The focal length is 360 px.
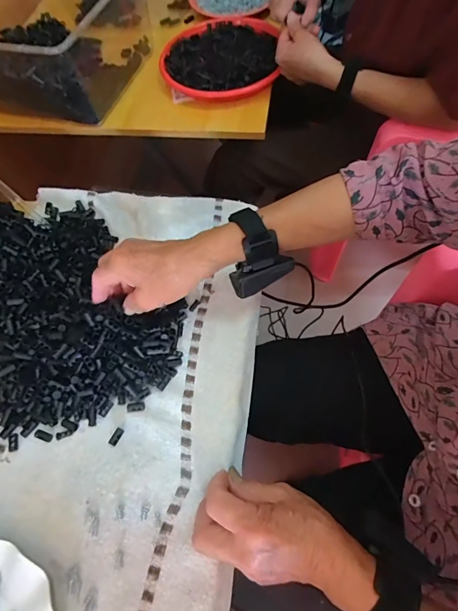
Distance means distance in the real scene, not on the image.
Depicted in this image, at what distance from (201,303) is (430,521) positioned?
0.361m

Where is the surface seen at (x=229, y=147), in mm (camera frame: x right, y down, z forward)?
(1, -289, 645)

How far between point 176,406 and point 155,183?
26.98 inches

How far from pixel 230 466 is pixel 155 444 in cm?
8.5

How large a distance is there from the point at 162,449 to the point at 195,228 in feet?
0.944

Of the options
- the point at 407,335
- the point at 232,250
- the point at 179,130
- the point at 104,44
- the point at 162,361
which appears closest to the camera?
the point at 232,250

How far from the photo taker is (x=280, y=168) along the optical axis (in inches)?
27.28

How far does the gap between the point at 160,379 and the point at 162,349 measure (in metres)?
0.035

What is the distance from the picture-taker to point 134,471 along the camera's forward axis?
39.2cm

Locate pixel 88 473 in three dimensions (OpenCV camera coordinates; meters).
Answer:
(-0.148, 0.177, 0.398)

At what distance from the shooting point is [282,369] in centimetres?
52.1

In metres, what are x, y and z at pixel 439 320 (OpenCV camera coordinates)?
(0.271, 0.019, 0.453)

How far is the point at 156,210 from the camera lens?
0.521 metres

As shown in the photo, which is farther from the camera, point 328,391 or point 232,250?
point 328,391

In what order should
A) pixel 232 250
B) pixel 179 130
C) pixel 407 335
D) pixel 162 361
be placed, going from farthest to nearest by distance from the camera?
pixel 179 130 > pixel 407 335 > pixel 162 361 > pixel 232 250

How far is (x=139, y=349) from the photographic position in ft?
1.381

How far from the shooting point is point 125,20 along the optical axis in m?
0.756

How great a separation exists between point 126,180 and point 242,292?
664mm

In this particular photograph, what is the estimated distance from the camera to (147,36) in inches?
28.37

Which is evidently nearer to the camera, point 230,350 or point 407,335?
point 230,350

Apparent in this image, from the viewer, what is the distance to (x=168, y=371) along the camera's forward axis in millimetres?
426

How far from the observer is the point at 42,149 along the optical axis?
32.50 inches

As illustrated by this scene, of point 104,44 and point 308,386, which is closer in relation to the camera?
point 308,386
